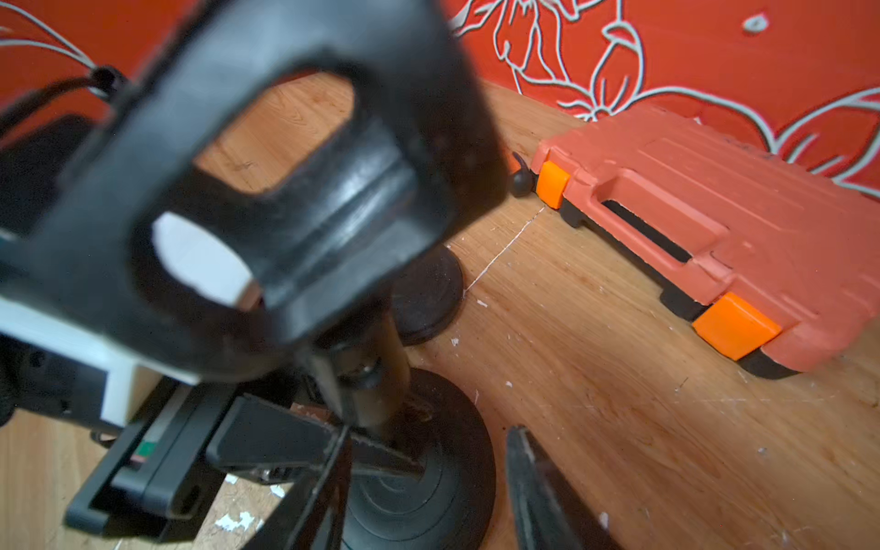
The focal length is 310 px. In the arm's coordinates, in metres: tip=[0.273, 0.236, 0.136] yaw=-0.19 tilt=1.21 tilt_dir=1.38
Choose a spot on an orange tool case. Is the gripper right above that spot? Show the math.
Orange tool case: at (756, 241)
Where the gripper would land: (433, 508)
Gap right in the picture ≈ 0.250 m
Gap up in the picture ≈ 0.150 m
Picture right, in the arm's axes = (cos(yaw), sin(yaw)) = (cos(-0.19), sin(-0.19)) = (0.982, -0.189)
Picture up, in the arm's axes = (-sin(yaw), cos(yaw)) = (0.189, 0.982)
Move = gap right × picture right + gap up × picture up = 0.250 × (0.982, -0.189) + 0.150 × (0.189, 0.982) = (0.274, 0.100) m
New position = tip + move = (0.273, 0.236) + (0.274, 0.100) = (0.547, 0.336) m
Length of the move = √(0.274² + 0.100²) = 0.292 m
Lined up (within 0.02 m)? 0.292 ≥ 0.02, so no
